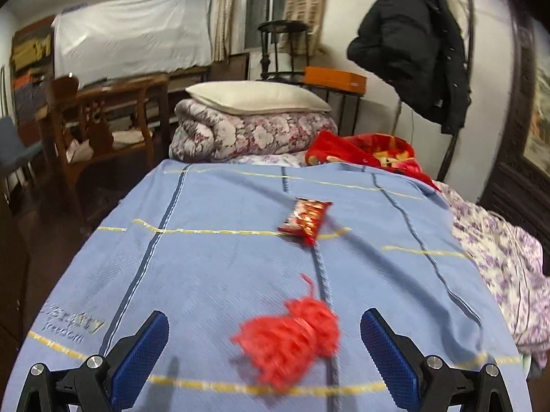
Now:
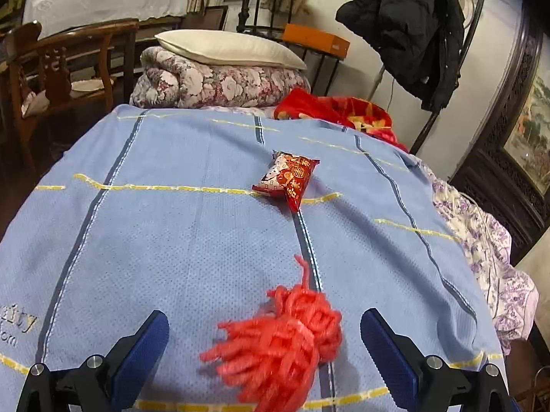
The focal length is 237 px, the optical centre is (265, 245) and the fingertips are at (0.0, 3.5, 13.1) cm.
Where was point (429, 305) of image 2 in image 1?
[431, 313]
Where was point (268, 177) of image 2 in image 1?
[289, 220]
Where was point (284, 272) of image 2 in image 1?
[302, 292]
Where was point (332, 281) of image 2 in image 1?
[341, 298]
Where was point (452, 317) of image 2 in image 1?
[452, 322]
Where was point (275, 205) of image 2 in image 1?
[296, 242]
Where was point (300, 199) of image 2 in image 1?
[316, 236]
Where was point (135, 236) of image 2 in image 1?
[185, 266]
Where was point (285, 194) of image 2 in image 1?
[303, 232]
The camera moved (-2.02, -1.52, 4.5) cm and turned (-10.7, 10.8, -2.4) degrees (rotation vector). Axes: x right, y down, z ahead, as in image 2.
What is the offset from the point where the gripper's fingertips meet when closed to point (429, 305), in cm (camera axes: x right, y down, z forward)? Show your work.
In image 1: (431, 313)
Lens distortion: significant, but it mostly cancels in the depth
Without the rotation = (431, 313) rotated by (10.7, -10.8, 2.4) degrees = (366, 268)
Shift in x = 366 - 429 = -63 px
Pixels from centre = 366 - 265 = 101 px
Depth = (focal length × move right - pixels from centre × move ahead) / shift = (237 × (-2.02) - 101 × 4.5) / (-63) = (-478.74 - 454.5) / (-63) = -933.24 / (-63) = 14.8 cm
Right of the camera ≈ 12.8 cm
Down from the camera ≈ 4.6 cm
From the fingertips = (right, down, depth) - fingertips = (12.8, 4.6, 14.8) - (0.0, 3.5, 13.1) = (12.8, 1.1, 1.7) cm
Would closing now pinch that exact spot? no
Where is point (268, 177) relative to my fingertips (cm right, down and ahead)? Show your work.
In image 1: (289, 220)
Lens distortion: small
Without the rotation = (289, 220) rotated by (10.7, -10.8, 2.4) degrees = (246, 174)
Shift in x = 246 - 268 = -22 px
Pixels from centre = 246 - 265 = -19 px
Depth = (focal length × move right - pixels from centre × move ahead) / shift = (237 × (-2.02) - (-19) × 4.5) / (-22) = (-478.74 - (-85.5)) / (-22) = -393.24 / (-22) = 17.9 cm
Right of the camera ≈ 0.3 cm
Down from the camera ≈ -5.3 cm
From the fingertips = (right, down, depth) - fingertips = (0.3, -5.3, 17.9) - (0.0, 3.5, 13.1) = (0.3, -8.8, 4.8) cm
Would closing now pinch that exact spot? no
